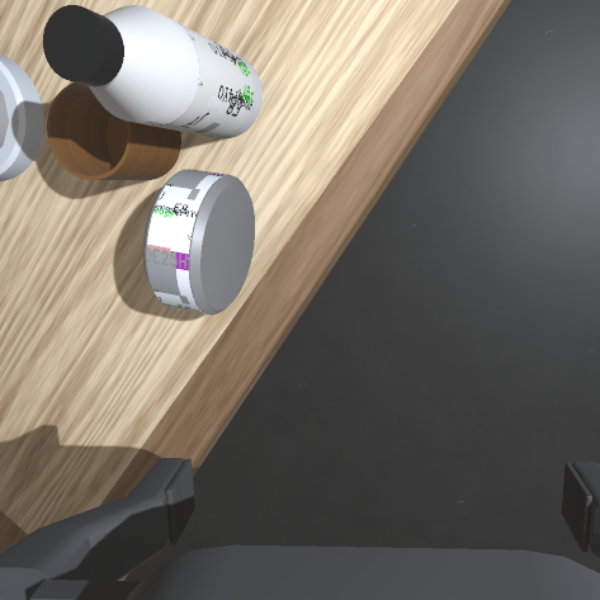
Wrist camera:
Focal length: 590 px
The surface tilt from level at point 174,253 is 2 degrees.
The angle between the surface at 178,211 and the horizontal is 29 degrees.
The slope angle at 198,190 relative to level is 51 degrees.
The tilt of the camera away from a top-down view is 21 degrees.
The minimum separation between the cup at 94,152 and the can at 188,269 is 28mm.
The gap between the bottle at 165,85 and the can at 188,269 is 21mm.
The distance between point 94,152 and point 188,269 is 132mm.
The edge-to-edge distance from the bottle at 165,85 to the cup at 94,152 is 10mm.
